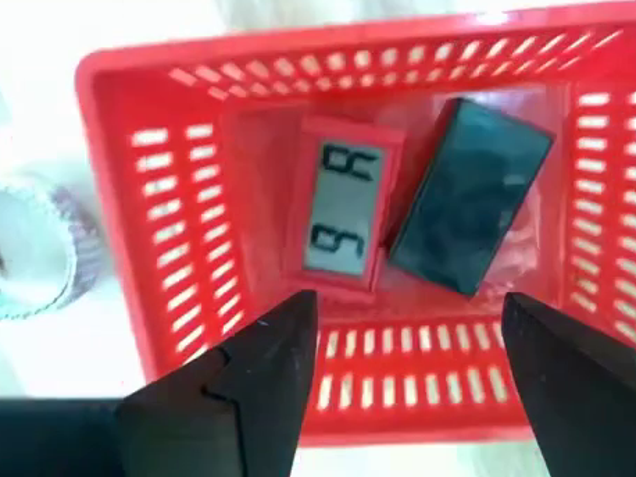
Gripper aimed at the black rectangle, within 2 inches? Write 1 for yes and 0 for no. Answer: 1
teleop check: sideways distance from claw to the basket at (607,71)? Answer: 2.3 inches to the right
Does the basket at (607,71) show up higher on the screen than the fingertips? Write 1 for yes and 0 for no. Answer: 1
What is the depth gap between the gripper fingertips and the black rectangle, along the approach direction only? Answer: 1.9 inches
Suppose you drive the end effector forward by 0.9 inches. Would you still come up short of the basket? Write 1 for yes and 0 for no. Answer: 1
